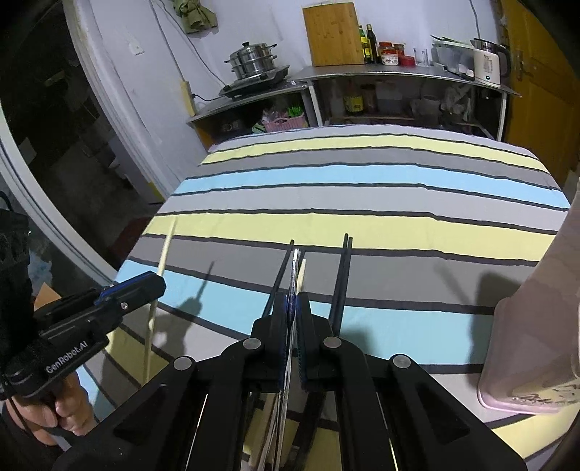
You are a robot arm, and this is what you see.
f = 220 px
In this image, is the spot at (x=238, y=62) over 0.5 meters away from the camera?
Yes
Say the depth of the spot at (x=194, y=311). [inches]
Around 8.4 inches.
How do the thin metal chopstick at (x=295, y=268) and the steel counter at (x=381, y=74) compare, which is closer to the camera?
The thin metal chopstick is nearer.
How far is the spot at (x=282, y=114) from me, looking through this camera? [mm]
That's 1013 millimeters.
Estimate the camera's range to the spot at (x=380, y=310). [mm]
Its depth is about 164 millimeters.
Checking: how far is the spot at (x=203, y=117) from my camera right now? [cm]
Depth: 105.9 centimeters.
